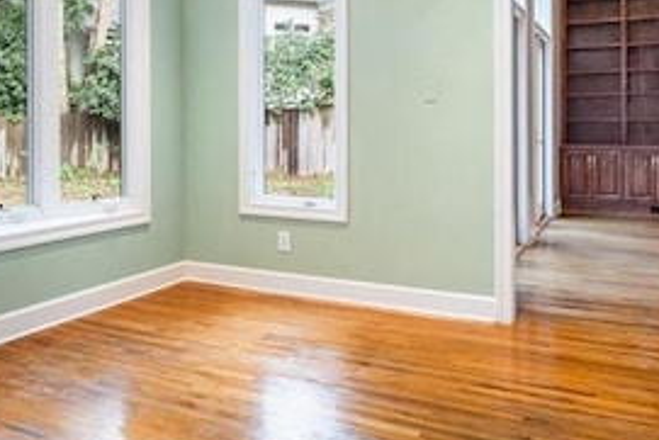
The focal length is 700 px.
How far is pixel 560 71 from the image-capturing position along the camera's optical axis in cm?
1045

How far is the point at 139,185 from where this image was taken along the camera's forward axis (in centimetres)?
469

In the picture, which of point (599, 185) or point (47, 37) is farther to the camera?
point (599, 185)

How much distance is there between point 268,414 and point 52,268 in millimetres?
1719

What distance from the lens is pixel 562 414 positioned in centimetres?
325

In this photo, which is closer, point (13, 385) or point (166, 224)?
point (13, 385)

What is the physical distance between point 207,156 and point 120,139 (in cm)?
70

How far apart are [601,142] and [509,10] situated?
6740mm

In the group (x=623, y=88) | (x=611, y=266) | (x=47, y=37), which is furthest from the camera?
(x=623, y=88)

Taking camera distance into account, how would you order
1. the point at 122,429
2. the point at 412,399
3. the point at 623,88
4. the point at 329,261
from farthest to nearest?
the point at 623,88 > the point at 329,261 > the point at 412,399 > the point at 122,429

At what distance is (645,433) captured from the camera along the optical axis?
3125 millimetres

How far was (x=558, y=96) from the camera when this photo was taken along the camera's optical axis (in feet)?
34.1

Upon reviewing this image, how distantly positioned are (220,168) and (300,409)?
2.39 m

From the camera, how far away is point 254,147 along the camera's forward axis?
4987 mm

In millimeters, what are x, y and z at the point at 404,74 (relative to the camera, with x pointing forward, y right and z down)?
(4537, 442, -930)

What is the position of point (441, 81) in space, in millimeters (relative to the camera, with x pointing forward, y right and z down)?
(4463, 644, -863)

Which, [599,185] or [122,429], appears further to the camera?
[599,185]

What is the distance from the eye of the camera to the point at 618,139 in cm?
1047

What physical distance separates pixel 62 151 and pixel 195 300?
1.33 metres

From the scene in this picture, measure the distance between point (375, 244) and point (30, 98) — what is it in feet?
7.79

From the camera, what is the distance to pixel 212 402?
306 centimetres

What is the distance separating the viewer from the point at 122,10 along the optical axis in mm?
4514

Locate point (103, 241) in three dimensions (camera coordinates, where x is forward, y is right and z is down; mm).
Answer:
(4345, -1452, 149)
